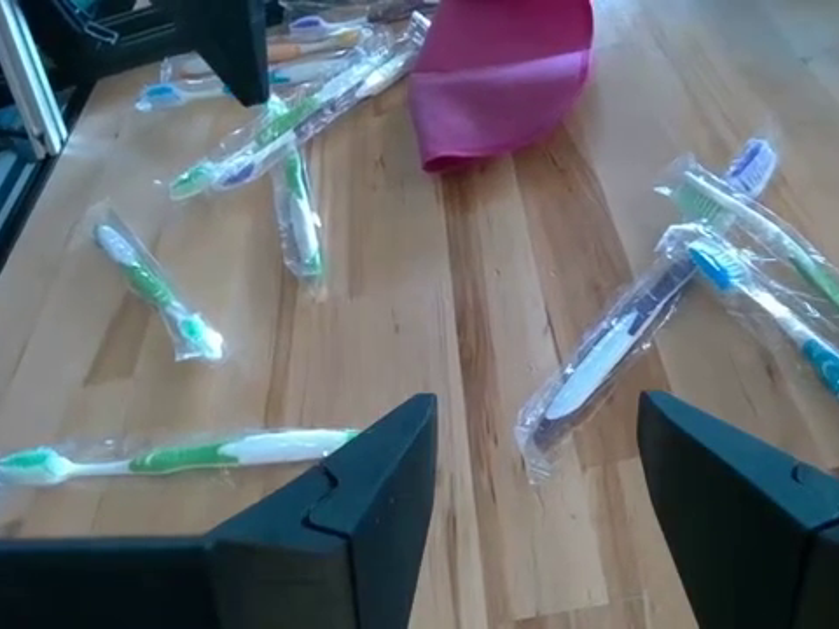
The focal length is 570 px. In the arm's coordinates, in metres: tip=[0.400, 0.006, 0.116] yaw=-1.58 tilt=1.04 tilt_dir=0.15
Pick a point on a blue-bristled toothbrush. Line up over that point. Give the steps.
Blue-bristled toothbrush: pixel (705, 201)
Going straight down, the gripper lands at: (609, 564)
Error right in the picture ≈ 0.065 m
Error up in the picture ≈ 0.154 m
Picture right, in the arm's axes = (cos(yaw), sin(yaw)) = (cos(-1.58), sin(-1.58)) = (-0.009, -1.000)
Picture up, in the arm's axes = (-sin(yaw), cos(yaw)) = (1.000, -0.009)
Move = error right × picture right + error up × picture up = 0.065 × (-0.009, -1.000) + 0.154 × (1.000, -0.009) = (0.153, -0.066) m
Goal = tip + move = (0.400, 0.006) + (0.153, -0.066) = (0.553, -0.060) m
Distance to move = √(0.153² + (-0.066)²) = 0.167 m
Lined up before moving (within 0.02 m)? 0.167 ≥ 0.02, so no
